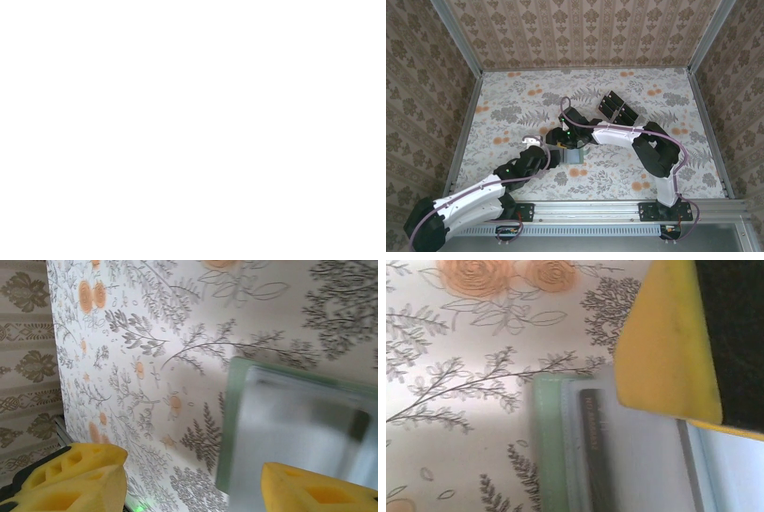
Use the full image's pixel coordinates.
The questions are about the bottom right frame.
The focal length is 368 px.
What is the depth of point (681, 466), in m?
0.175
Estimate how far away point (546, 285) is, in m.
0.206
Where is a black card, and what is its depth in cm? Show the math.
Position in the image: (600, 489)
Edges: (589, 487), (612, 484)
Size in the image = √((612 - 589)² + (487 - 484)²) = 23 px
Real size ≈ 1.1 cm
Distance from the camera = focal length × real size / size in the image = 368 × 1.1 / 23 = 17.6 cm
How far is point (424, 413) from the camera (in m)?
0.166
